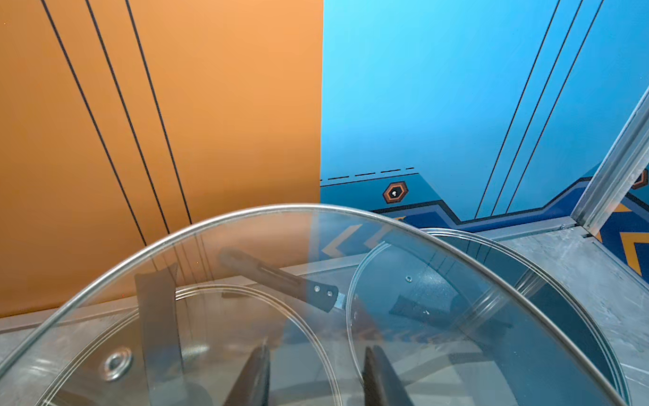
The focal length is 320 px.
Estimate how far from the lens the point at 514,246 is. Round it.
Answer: About 62cm
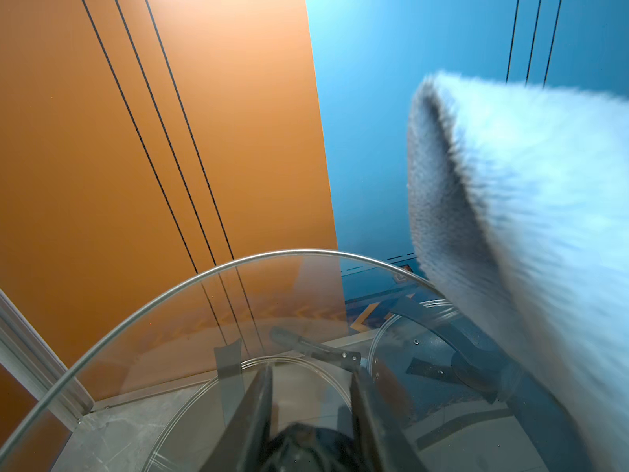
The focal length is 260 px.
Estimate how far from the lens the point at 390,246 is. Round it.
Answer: About 55cm
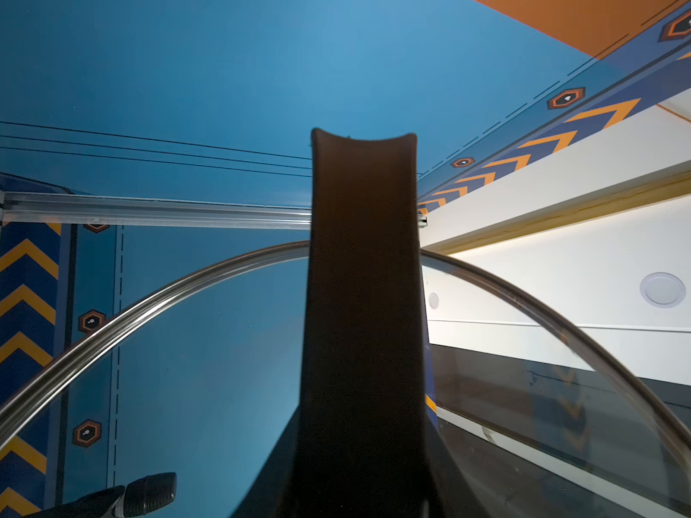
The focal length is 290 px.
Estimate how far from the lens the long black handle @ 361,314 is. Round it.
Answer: About 8cm
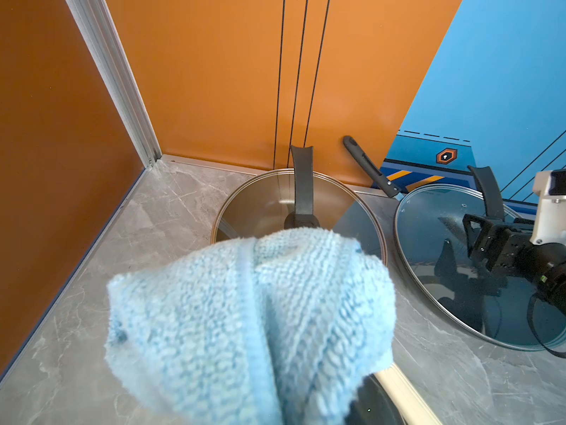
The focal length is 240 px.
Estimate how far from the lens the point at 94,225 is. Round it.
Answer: About 51cm
